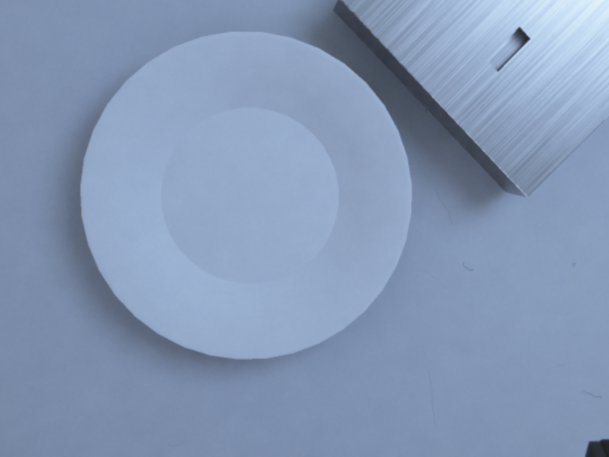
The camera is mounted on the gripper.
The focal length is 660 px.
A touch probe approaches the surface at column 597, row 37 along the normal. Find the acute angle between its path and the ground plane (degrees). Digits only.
90
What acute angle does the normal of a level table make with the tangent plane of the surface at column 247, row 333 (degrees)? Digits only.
61
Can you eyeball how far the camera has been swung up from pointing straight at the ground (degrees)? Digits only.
8
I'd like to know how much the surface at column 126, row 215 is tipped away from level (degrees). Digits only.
29
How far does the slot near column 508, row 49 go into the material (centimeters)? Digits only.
0.6
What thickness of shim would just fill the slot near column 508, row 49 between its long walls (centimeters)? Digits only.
0.8
